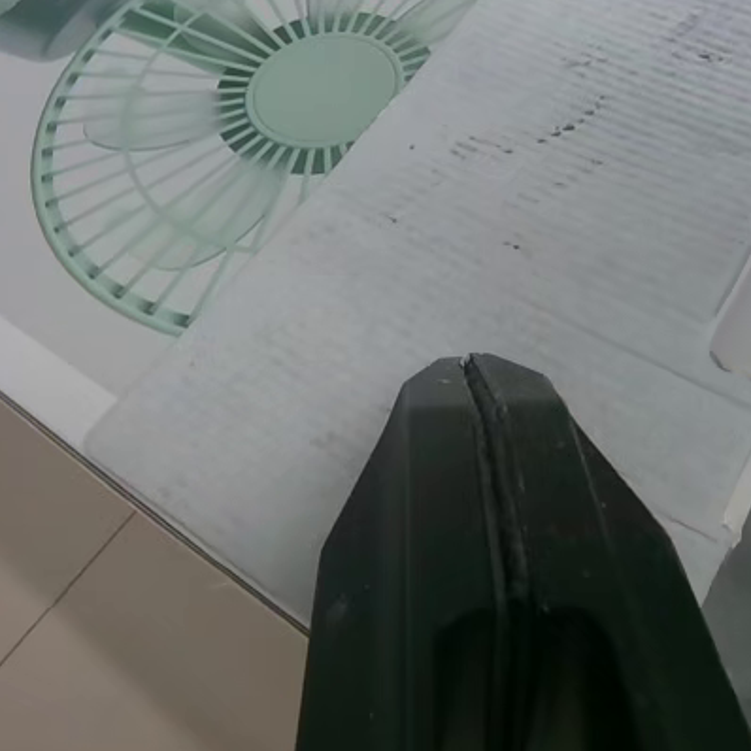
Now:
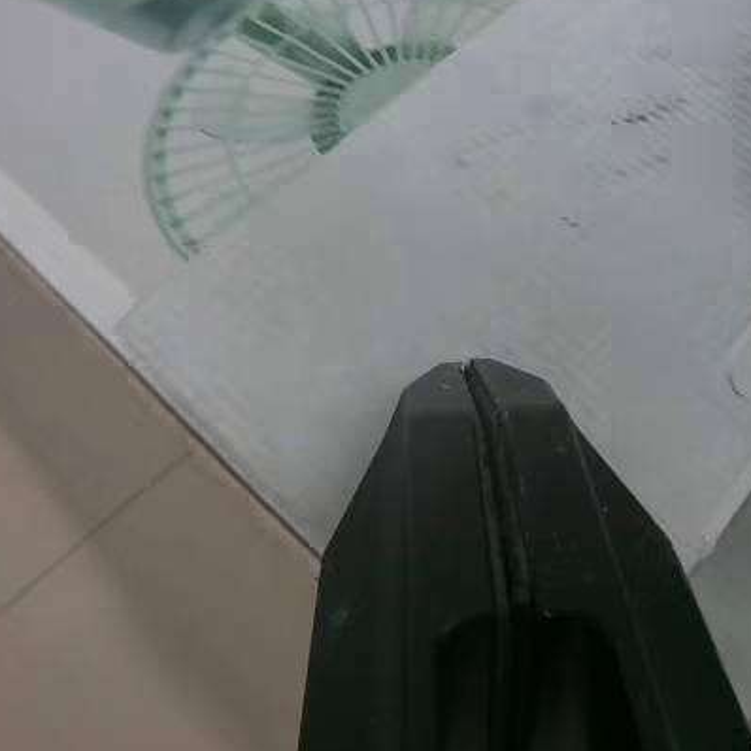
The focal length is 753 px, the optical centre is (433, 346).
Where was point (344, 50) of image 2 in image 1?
[245, 32]
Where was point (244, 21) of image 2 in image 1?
[128, 15]
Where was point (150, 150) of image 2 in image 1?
[37, 172]
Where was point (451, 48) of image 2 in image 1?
[363, 12]
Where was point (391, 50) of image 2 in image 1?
[297, 25]
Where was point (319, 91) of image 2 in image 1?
[223, 81]
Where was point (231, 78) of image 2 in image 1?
[120, 79]
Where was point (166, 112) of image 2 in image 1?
[51, 126]
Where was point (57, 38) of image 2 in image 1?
out of view
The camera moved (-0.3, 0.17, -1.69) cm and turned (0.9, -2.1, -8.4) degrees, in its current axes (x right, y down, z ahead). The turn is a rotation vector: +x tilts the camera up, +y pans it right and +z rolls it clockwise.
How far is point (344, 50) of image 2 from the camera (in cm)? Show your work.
Same point in image 1: (245, 32)
Lens distortion: small
With the camera's turn undone = (245, 32) rotated by (-0.9, 2.1, 8.4) degrees = (321, 26)
Disparity in y = 26 − 50 = -24 px
Pixels from centre = 26 − 346 = -320 px
Depth = (focal length × move down − pixels from centre × move ahead) ÷ disparity = (753 × 0.17 − (-320) × (-1.69)) ÷ (-24) = (128.01 − 540.8) ÷ (-24) = -412.79 ÷ (-24) = 17.2 cm
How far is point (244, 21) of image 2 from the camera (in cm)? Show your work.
Same point in image 1: (128, 15)
Lens distortion: small
With the camera's turn undone = (128, 15) rotated by (-0.9, 2.1, 8.4) degrees = (211, -5)
Disparity in x = 211 − 244 = -33 px
Pixels from centre = 211 − 433 = -222 px
Depth = (focal length × move right − pixels from centre × move ahead) ÷ disparity = (753 × (-0.3) − (-222) × (-1.69)) ÷ (-33) = (-225.9 − 375.18) ÷ (-33) = -601.08 ÷ (-33) = 18.2 cm
